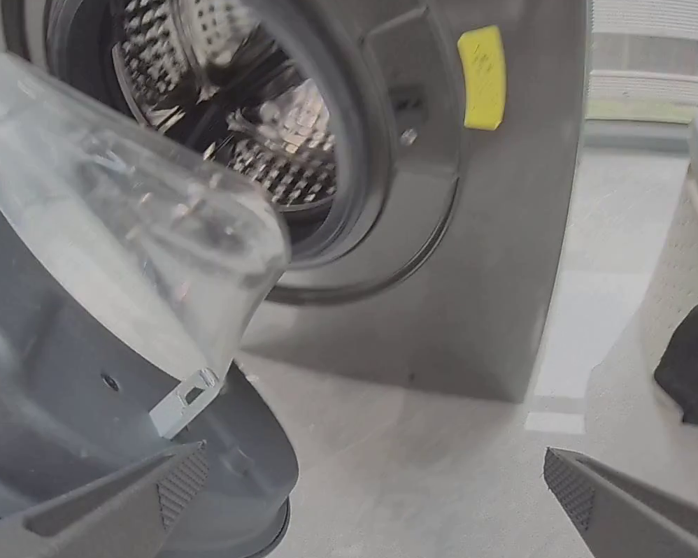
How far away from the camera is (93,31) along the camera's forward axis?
0.238 meters

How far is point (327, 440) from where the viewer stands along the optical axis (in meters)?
0.551

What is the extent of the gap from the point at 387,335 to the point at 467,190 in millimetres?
241

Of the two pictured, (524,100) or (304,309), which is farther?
(304,309)

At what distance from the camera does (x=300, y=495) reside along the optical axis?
50.4cm

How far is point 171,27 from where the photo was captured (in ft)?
1.551

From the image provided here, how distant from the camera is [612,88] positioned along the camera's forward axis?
72.9 centimetres

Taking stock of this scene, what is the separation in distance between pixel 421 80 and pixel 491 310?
0.718 feet

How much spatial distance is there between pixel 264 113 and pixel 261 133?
0.111 ft

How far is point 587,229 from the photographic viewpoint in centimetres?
65.8

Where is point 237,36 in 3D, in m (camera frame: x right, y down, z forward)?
(-0.177, -0.375, 0.489)

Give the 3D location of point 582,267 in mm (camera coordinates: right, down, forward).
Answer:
(436, -20, 606)

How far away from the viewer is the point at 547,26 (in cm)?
13.3

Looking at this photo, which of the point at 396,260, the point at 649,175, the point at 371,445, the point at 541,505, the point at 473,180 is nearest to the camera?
the point at 473,180

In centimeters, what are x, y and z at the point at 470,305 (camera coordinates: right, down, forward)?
(11.2, 2.5, 32.8)

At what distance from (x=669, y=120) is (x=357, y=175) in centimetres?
103.0

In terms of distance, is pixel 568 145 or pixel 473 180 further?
pixel 473 180

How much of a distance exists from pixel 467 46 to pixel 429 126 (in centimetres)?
5.6

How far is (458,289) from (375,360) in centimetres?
22.4

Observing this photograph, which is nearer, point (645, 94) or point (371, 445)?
point (371, 445)

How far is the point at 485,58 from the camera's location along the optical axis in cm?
15.6

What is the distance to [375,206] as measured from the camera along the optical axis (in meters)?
0.272

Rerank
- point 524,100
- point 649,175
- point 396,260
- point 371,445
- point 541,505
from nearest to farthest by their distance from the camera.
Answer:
point 524,100
point 396,260
point 541,505
point 371,445
point 649,175
